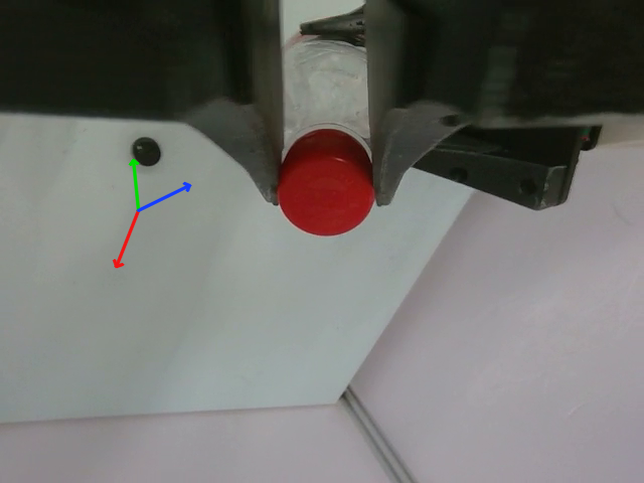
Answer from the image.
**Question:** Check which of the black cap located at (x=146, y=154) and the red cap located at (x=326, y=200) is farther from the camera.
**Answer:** black cap

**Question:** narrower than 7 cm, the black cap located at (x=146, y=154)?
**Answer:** yes

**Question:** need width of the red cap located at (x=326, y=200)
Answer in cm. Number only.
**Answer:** 2.8

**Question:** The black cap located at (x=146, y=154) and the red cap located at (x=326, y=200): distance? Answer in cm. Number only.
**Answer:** 36.6

